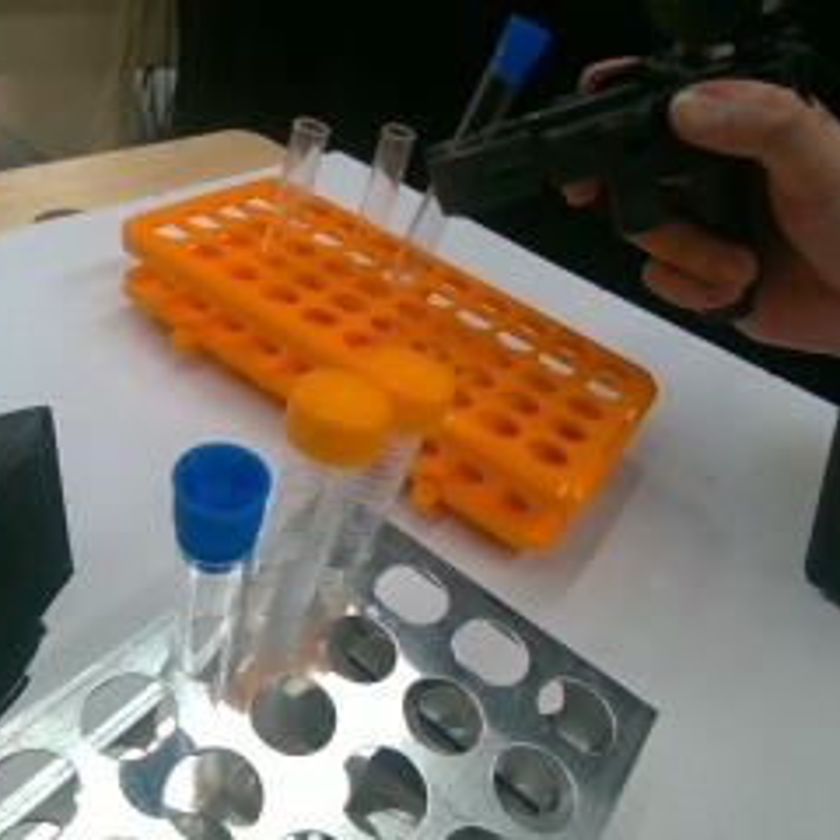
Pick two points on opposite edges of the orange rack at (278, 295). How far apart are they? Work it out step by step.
Actual span ≈ 23.9 cm
Edges: (131, 222), (603, 475)
Span in pixels = √((603 - 131)² + (475 - 222)²) = 536 px
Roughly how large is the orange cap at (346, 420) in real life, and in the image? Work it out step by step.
Actual span ≈ 2.0 cm
Edges: (290, 404), (387, 432)
Span in pixels = √((387 - 290)² + (432 - 404)²) = 101 px
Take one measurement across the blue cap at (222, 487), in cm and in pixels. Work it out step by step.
Actual span ≈ 2.1 cm
Edges: (222, 442), (222, 568)
Span in pixels = 568 - 442 = 126 px
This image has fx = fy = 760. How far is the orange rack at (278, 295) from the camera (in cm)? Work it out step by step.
Depth = focal length × actual span / span in pixels = 760 × 23.9 / 536 = 33.9 cm
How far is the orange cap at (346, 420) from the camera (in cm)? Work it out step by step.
Depth = focal length × actual span / span in pixels = 760 × 2.0 / 101 = 15.0 cm
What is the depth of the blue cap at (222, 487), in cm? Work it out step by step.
Depth = focal length × actual span / span in pixels = 760 × 2.1 / 126 = 12.7 cm
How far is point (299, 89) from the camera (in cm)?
142.4
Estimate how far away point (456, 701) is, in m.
0.174
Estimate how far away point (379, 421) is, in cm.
15.2
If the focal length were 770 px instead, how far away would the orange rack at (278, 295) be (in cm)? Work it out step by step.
Depth = focal length × actual span / span in pixels = 770 × 23.9 / 536 = 34.3 cm
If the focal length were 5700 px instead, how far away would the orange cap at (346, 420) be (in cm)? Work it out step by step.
Depth = focal length × actual span / span in pixels = 5700 × 2.0 / 101 = 112.9 cm
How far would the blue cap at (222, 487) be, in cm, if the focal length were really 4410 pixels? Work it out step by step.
Depth = focal length × actual span / span in pixels = 4410 × 2.1 / 126 = 73.5 cm
